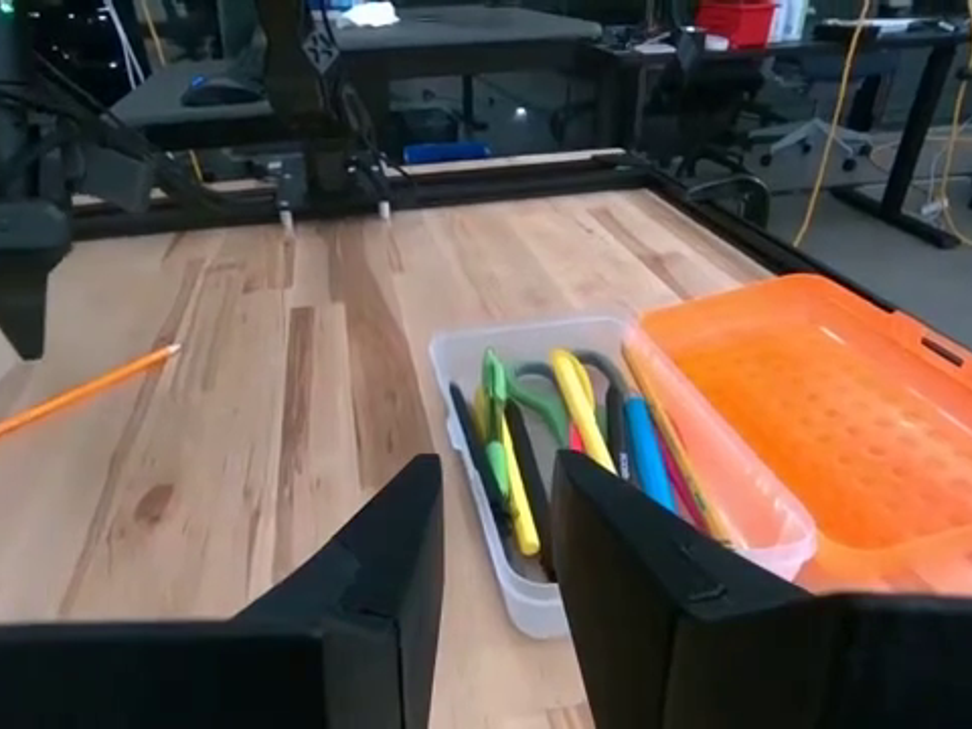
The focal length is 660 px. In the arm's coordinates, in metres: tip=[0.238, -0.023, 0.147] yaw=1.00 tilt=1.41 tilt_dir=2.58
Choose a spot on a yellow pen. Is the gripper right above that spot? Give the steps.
Yellow pen: at (570, 373)
Where the gripper would land: below the picture
Gap right in the picture: about 0.060 m
Gap up in the picture: about 0.237 m
Picture right, in the arm's axes = (cos(yaw), sin(yaw)) = (cos(1.00), sin(1.00)) = (0.540, 0.841)
Picture up, in the arm's axes = (-sin(yaw), cos(yaw)) = (-0.841, 0.540)
Move = gap right * picture right + gap up * picture up = 0.060 * (0.540, 0.841) + 0.237 * (-0.841, 0.540) = (-0.167, 0.178) m
Target = tip + move = (0.238, -0.023) + (-0.167, 0.178) = (0.071, 0.155) m
Distance to move = sqrt((-0.167)^2 + 0.178^2) = 0.244 m
Lined up (within 0.02 m)? 0.244 >= 0.02, so no
